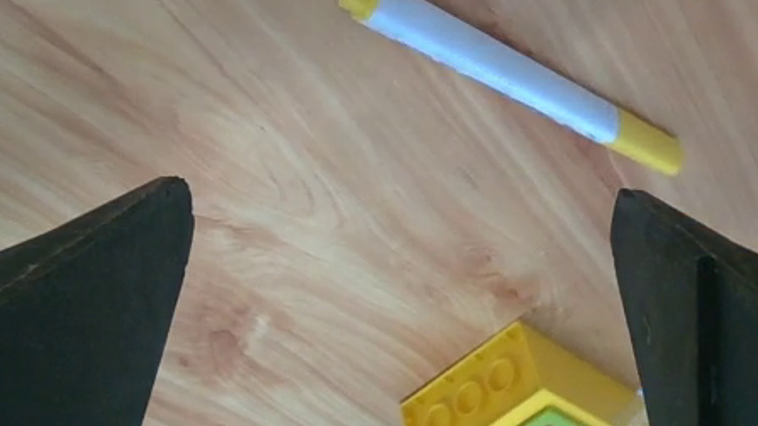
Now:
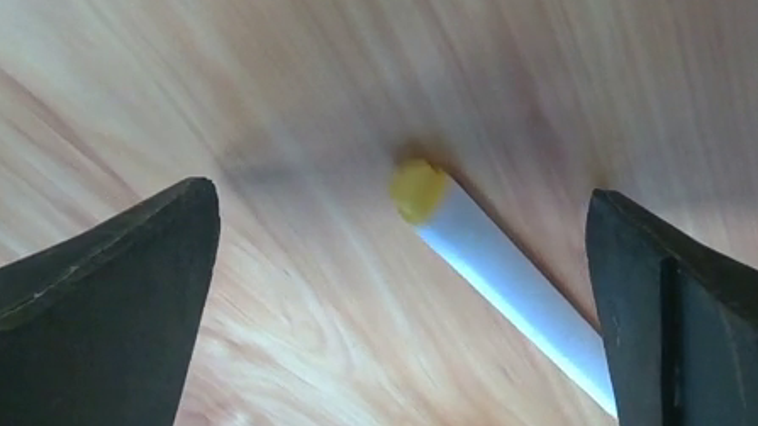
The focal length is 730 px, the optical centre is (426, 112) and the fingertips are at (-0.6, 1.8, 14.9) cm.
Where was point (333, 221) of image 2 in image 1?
[286, 56]
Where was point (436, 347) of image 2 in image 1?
[404, 166]
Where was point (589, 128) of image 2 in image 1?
out of view
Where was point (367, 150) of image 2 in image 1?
out of view
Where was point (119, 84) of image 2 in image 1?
out of view
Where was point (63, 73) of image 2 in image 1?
out of view
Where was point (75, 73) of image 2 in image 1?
out of view
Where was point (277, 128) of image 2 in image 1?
out of view
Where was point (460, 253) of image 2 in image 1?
[407, 24]
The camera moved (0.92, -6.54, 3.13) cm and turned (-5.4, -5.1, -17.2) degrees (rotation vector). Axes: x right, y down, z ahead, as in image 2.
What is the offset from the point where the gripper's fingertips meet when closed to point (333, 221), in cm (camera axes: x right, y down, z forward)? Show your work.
In image 1: (286, 56)
Lens distortion: small
Without the rotation = (286, 56) rotated by (5.4, 5.1, 17.2) degrees = (383, -41)
Shift in y = -41 - 221 = -262 px
Pixels from centre = -41 - 112 = -153 px
Depth = (focal length * move down - pixels from centre * move ahead) / shift = (730 * (-6.54) - (-153) * 3.13) / (-262) = (-4774.2 - (-478.89)) / (-262) = -4295.31 / (-262) = 16.4 cm
Right of the camera = (x - centre x) * depth / focal length = (333 - 426) * 16.4 / 730 = -2.1 cm
Down from the camera = (y - centre y) * depth / focal length = (221 - 112) * 16.4 / 730 = 2.4 cm
Offset = (right, down, depth) - fingertips = (-2.1, 2.4, 16.4) - (-0.6, 1.8, 14.9) = (-1.5, 0.6, 1.5) cm
Between the fingers? maybe
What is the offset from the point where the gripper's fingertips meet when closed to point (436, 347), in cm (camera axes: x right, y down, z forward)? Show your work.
In image 1: (404, 166)
Lens distortion: small
Without the rotation = (404, 166) rotated by (5.4, 5.1, 17.2) degrees = (463, 99)
Shift in y = 99 - 347 = -248 px
Pixels from centre = 99 - 112 = -13 px
Depth = (focal length * move down - pixels from centre * move ahead) / shift = (730 * (-6.54) - (-13) * 3.13) / (-248) = (-4774.2 - (-40.69)) / (-248) = -4733.51 / (-248) = 19.1 cm
Right of the camera = (x - centre x) * depth / focal length = (436 - 426) * 19.1 / 730 = 0.3 cm
Down from the camera = (y - centre y) * depth / focal length = (347 - 112) * 19.1 / 730 = 6.1 cm
Offset = (right, down, depth) - fingertips = (0.3, 6.1, 19.1) - (-0.6, 1.8, 14.9) = (0.9, 4.3, 4.2) cm
Between the fingers? no
